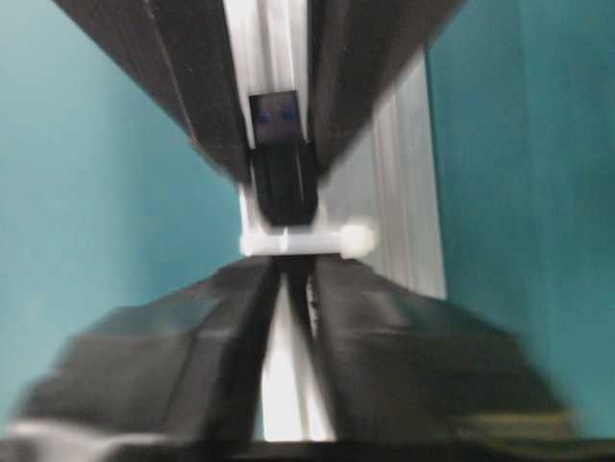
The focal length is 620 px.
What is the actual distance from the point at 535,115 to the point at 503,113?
1.2cm

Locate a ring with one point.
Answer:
(293,240)

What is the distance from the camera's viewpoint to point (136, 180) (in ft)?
0.678

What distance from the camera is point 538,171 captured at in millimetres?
217

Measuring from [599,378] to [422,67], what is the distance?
12.6cm

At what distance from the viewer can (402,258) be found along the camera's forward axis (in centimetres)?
19.5

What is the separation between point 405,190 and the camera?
0.193 meters

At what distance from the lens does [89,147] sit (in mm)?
205

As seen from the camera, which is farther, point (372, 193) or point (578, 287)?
point (578, 287)

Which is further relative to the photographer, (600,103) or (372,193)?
(600,103)

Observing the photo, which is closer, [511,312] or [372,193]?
[372,193]

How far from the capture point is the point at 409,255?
7.66 inches

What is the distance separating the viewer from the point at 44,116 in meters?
0.204

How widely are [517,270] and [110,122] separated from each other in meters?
0.147

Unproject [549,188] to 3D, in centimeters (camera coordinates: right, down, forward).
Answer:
(8.5, -1.8, 21.7)

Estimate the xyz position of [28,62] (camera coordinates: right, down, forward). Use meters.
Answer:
(-0.090, -0.058, 0.203)

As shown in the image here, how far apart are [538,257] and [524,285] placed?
1.1 centimetres

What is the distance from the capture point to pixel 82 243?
0.207 m
